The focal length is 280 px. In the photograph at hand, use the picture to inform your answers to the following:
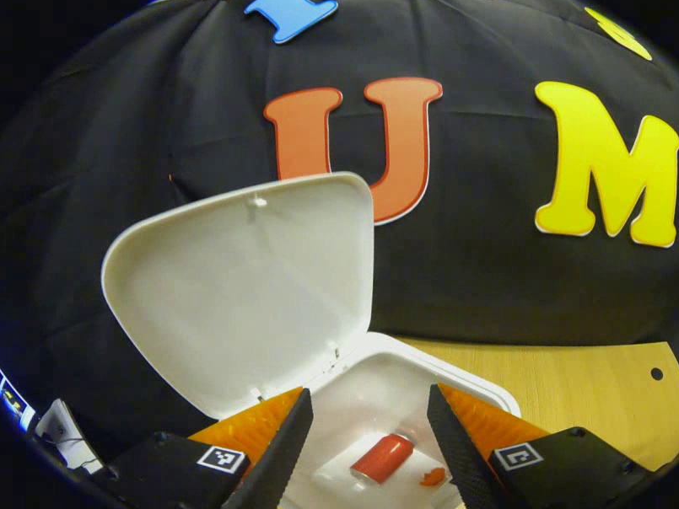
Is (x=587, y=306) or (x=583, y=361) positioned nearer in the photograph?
(x=587, y=306)

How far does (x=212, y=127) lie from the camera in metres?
0.47

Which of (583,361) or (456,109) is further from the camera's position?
(583,361)

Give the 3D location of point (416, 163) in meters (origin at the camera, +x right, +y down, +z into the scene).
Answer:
(0.109, -0.155, 0.369)

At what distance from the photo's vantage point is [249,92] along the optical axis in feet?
1.39

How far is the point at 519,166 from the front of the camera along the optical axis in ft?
1.01

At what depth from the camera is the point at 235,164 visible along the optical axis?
0.47 m

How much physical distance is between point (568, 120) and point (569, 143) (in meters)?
0.04

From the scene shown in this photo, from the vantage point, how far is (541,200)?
12.18 inches

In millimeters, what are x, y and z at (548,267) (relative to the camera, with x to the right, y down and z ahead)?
(333, 15, 338)

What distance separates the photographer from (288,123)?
417mm

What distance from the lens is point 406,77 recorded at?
1.075ft

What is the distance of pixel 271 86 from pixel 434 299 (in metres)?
0.55

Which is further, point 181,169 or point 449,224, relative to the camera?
point 181,169

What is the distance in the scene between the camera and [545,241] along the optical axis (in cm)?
32.8

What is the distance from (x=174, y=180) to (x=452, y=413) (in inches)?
27.00

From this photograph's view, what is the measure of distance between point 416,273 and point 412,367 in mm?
217

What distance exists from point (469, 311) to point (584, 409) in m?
0.37

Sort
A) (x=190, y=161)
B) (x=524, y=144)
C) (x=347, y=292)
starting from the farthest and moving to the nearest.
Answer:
(x=190, y=161)
(x=524, y=144)
(x=347, y=292)

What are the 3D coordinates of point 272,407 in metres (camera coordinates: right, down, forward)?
(-0.035, 0.083, 0.109)

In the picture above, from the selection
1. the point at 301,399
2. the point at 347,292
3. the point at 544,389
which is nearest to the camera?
the point at 301,399

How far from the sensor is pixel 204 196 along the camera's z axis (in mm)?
517

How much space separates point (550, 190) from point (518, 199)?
56mm
